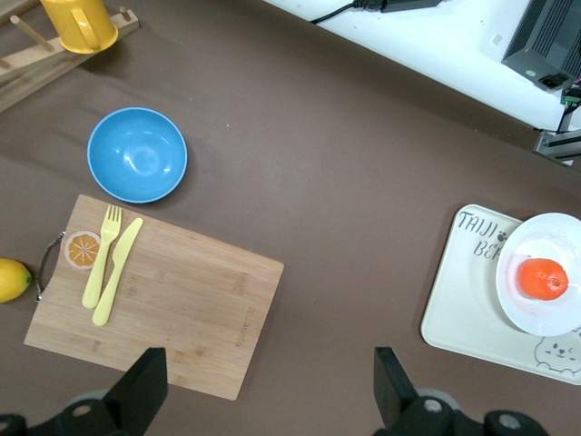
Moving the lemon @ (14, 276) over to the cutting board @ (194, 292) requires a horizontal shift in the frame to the right.
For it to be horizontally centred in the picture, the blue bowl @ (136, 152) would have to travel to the right.
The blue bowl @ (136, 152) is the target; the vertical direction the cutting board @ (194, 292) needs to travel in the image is up.
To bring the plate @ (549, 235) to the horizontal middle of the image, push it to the left.
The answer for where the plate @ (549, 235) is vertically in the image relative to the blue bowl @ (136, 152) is down.
